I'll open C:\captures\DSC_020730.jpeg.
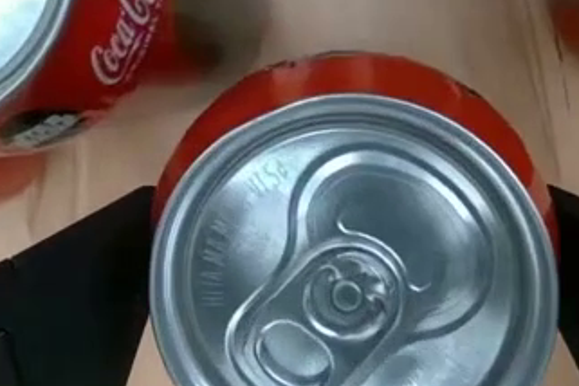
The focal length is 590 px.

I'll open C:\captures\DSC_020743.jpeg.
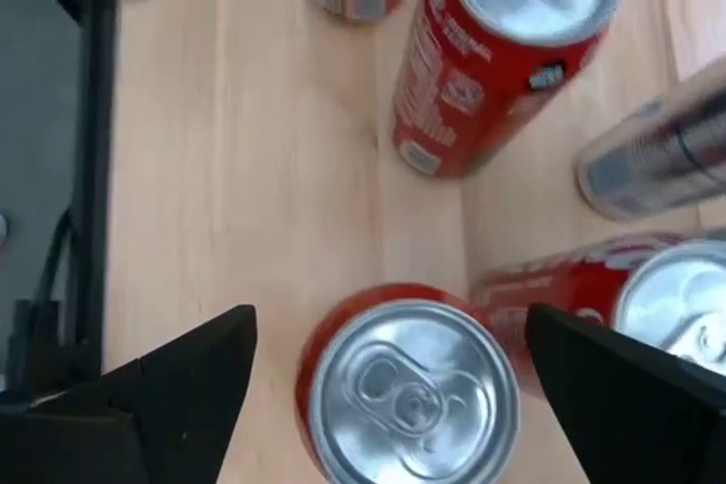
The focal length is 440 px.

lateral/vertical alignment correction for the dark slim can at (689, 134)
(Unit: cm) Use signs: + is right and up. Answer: [12.2, 3.6]
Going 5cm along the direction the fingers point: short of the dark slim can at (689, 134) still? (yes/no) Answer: yes
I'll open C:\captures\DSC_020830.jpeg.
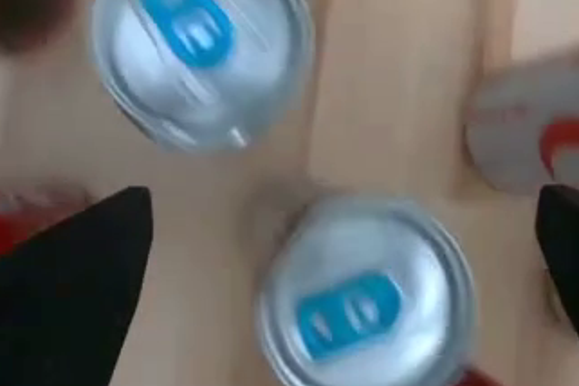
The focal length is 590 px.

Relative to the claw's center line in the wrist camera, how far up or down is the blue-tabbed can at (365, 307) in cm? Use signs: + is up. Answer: -3.6
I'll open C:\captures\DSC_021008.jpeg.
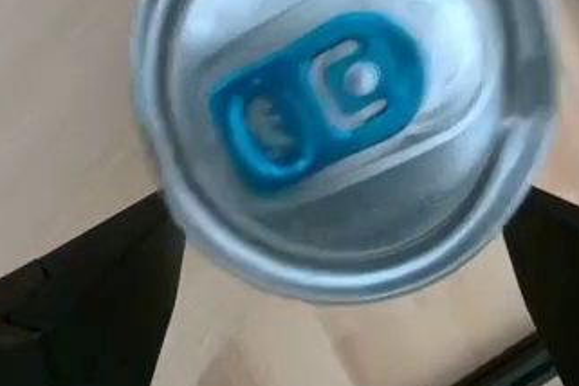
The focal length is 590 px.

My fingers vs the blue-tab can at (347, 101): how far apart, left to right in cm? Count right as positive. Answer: -0.4
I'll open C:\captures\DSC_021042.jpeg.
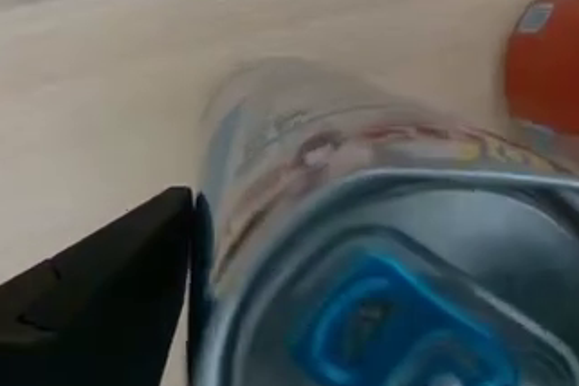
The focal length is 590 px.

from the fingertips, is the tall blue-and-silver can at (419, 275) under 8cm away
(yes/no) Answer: yes
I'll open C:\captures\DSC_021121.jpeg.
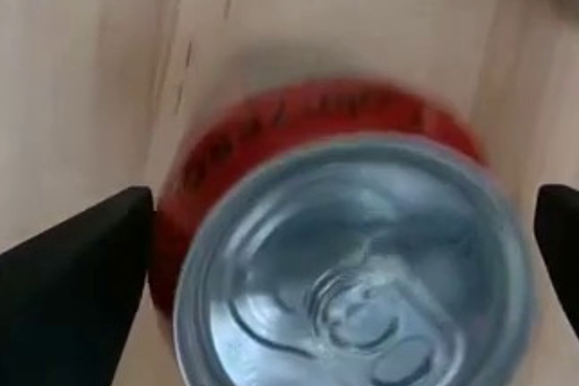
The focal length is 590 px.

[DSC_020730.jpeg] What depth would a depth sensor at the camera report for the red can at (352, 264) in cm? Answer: 7.9
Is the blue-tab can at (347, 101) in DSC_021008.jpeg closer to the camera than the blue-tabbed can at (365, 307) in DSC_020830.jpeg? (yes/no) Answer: yes
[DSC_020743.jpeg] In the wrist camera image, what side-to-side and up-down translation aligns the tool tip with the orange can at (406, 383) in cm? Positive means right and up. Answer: [0.3, -1.6]
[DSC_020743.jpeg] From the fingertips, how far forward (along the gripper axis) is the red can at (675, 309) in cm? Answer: 0.7
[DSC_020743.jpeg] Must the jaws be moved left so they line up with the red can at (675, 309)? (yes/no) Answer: no
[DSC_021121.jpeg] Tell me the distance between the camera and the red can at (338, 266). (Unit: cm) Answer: 8.4
